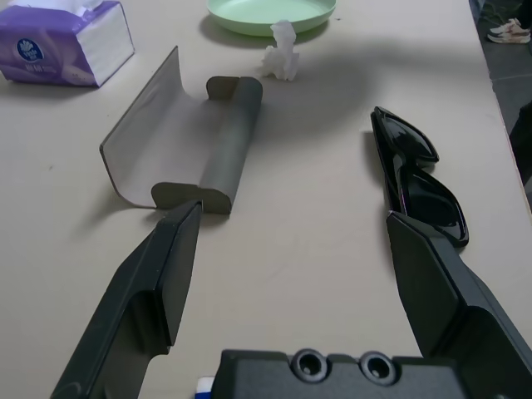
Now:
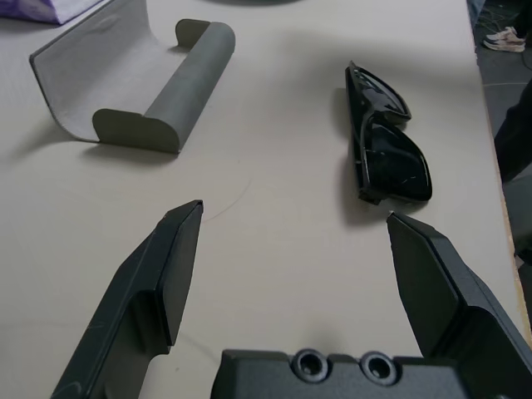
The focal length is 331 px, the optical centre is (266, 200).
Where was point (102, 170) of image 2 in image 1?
hidden
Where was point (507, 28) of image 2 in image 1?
[510, 20]
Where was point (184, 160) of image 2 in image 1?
[236, 220]
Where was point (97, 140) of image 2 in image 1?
[154, 206]
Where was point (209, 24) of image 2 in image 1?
[238, 80]
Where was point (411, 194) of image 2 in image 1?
[450, 240]
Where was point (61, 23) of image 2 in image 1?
[99, 86]
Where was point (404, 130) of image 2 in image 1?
[432, 173]
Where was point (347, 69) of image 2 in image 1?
[373, 114]
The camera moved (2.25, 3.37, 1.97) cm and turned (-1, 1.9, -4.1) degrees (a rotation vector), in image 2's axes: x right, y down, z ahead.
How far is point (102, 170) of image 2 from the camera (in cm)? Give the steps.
Match in image 1: hidden, so can't triangulate
Depth by eye ≈ 20.2 cm
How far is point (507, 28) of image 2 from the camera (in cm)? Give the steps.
Match in image 1: (510, 20)
Lens distortion: small
Without the rotation = (510, 20) rotated by (1, -1.9, 4.1) degrees = (508, 34)
Parallax in y = 34 − 28 = 6 px, too small to triangulate
Depth by eye ≈ 222.7 cm
